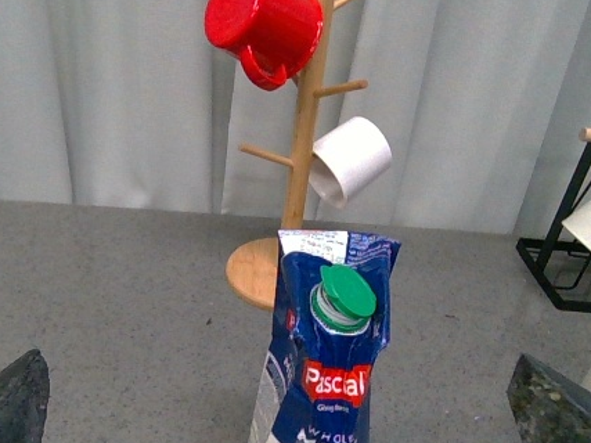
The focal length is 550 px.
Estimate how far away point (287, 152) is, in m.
0.664
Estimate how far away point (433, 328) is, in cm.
56.0
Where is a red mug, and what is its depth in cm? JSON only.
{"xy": [262, 20], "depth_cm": 41.0}
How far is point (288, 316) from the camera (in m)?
0.323
